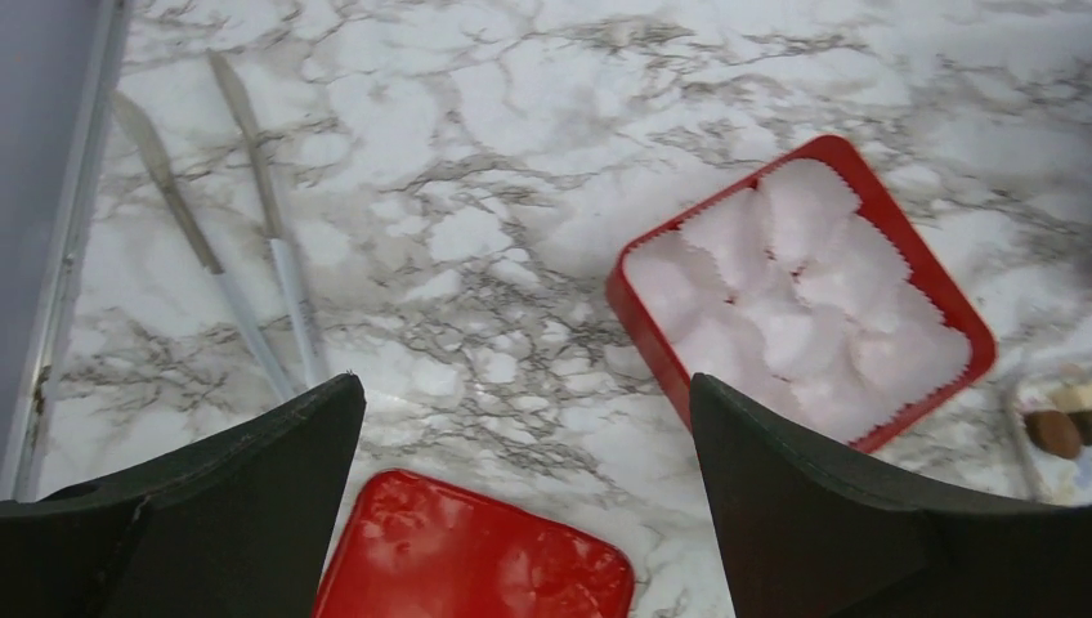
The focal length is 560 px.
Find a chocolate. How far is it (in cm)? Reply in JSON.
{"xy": [1048, 424], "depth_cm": 37.0}
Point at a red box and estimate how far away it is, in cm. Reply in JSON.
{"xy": [828, 148], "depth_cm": 37.2}
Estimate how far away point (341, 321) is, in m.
0.383
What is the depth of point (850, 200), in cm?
38.6
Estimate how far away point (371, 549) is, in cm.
34.9
